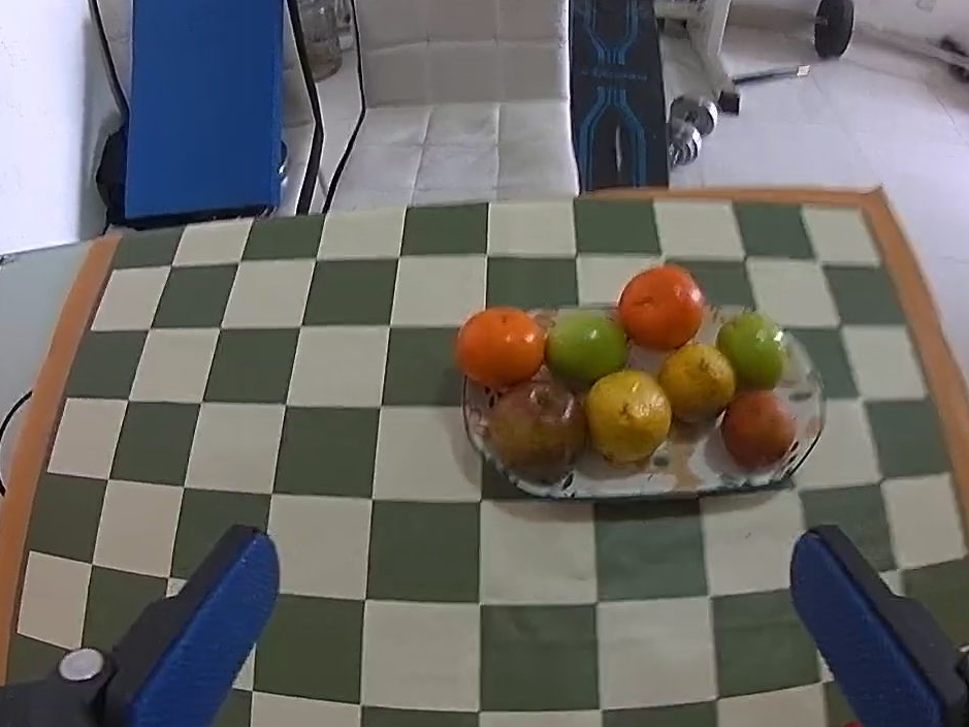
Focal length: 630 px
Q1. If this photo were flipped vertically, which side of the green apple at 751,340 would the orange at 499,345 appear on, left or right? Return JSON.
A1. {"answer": "left"}

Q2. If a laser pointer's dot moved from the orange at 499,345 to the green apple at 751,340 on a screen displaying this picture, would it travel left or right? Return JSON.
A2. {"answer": "right"}

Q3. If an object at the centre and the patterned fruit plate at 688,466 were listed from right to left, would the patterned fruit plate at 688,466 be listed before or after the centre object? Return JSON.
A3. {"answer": "before"}

